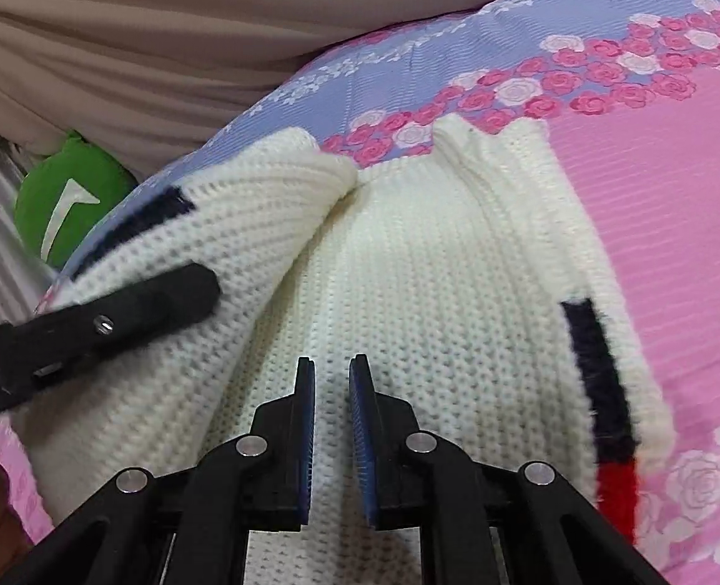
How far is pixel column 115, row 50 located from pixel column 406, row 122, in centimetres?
59.0 cm
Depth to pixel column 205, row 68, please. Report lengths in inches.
21.9 in
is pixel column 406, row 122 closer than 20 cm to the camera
No
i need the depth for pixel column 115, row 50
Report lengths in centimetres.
49.0 cm
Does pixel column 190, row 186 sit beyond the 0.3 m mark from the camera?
No
